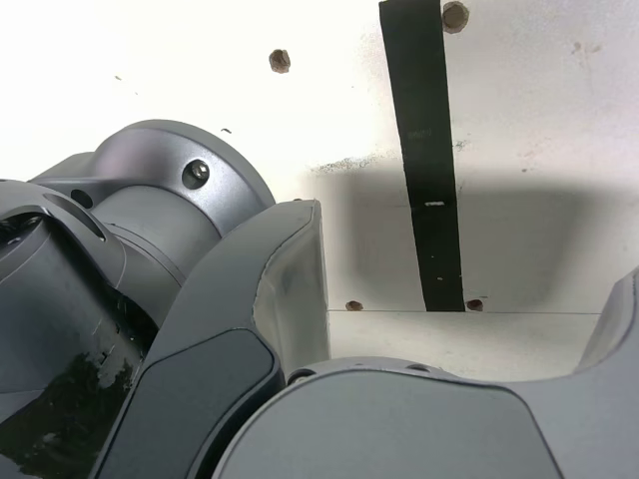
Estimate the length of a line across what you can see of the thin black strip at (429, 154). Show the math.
Real span ≈ 1.9 cm
Edge pixels: (403, 157), (451, 153)
Apparent span = √((451 − 403)² + (157 − 153)²) = 48 px
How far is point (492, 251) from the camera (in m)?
0.18
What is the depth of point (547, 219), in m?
0.16
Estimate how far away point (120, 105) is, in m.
0.18
